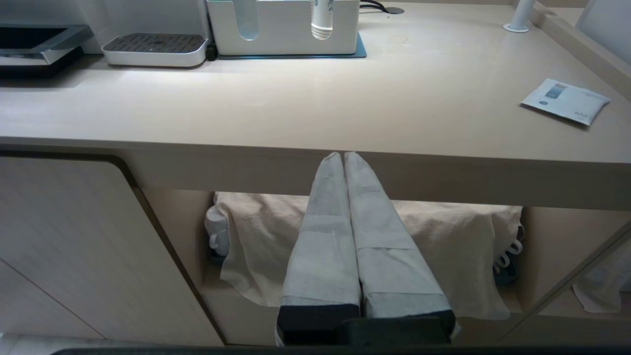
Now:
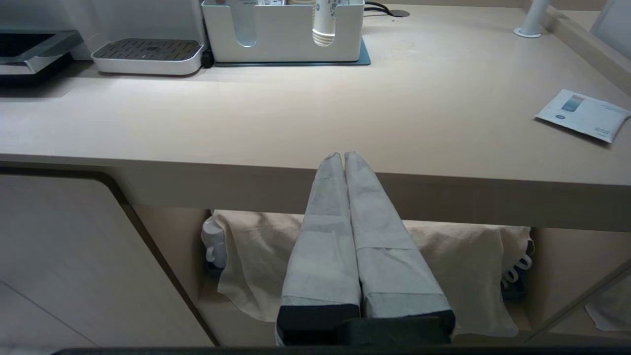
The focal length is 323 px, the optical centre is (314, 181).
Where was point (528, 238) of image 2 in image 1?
[518, 224]
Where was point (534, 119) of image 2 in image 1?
[519, 105]
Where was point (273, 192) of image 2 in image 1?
[275, 173]
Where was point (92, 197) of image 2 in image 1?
[105, 180]
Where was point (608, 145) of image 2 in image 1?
[586, 127]
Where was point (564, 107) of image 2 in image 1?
[547, 94]
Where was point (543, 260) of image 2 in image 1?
[533, 245]
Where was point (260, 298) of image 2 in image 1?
[261, 283]
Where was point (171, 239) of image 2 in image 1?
[177, 224]
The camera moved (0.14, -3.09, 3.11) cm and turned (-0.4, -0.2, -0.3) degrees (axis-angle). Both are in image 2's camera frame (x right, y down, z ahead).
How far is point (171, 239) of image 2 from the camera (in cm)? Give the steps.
Same point in image 1: (177, 224)
Lens distortion: small
Corrected for the turn = (177, 224) rotated by (0.4, 0.2, 0.3) degrees = (178, 221)
Parallax in y = 221 - 239 = -18 px
Pixels from centre = 221 - 181 = 40 px
Depth = (focal length × move down - pixels from centre × move ahead) / parallax = (323 × (-3.09) - 40 × 3.11) / (-18) = (-998.07 - 124.4) / (-18) = -1122.47 / (-18) = 62.4 cm
